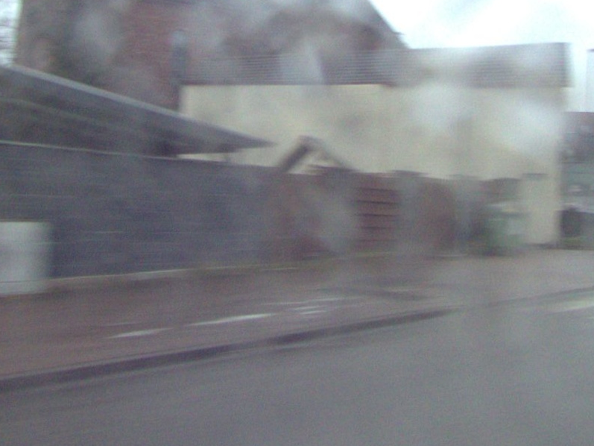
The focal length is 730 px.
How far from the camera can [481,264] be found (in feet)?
49.4

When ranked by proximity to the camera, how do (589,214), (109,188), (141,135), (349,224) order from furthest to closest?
(589,214) → (349,224) → (141,135) → (109,188)

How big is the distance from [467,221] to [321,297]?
1064cm

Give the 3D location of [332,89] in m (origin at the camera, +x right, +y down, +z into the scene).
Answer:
(1.28, -4.81, 27.43)

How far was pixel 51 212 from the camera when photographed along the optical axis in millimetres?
10650

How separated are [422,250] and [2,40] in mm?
44604

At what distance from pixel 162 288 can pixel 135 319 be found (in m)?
2.28

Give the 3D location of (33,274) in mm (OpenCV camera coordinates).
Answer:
(-3800, 723, 10314)

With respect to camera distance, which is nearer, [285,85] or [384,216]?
[384,216]

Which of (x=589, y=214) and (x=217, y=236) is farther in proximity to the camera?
(x=589, y=214)

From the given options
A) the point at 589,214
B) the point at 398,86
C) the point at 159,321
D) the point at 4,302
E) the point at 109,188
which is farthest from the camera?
the point at 398,86

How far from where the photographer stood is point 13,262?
389 inches

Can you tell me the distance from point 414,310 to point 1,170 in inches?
235

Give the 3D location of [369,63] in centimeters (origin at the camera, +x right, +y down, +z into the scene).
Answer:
(273, -585, 2810)

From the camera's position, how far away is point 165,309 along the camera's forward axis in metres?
8.76

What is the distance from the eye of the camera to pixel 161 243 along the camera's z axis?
12219 millimetres

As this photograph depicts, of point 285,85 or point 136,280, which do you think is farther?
point 285,85

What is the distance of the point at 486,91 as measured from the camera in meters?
25.7

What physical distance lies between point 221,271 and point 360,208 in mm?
4555

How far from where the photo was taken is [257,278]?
1163 cm

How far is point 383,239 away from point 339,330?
8869mm

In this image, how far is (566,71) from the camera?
25.0 m

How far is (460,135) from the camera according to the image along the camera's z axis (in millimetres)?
25953
